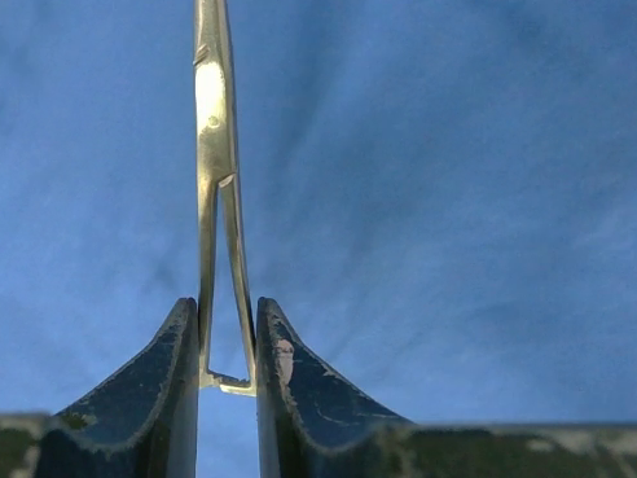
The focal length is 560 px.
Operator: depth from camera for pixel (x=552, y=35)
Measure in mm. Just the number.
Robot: 149
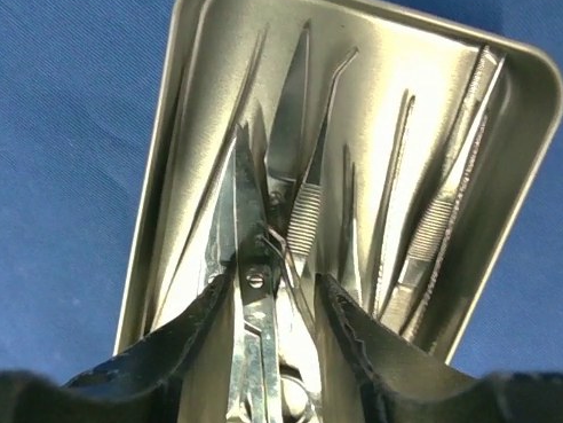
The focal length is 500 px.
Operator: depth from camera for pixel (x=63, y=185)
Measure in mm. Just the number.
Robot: 143
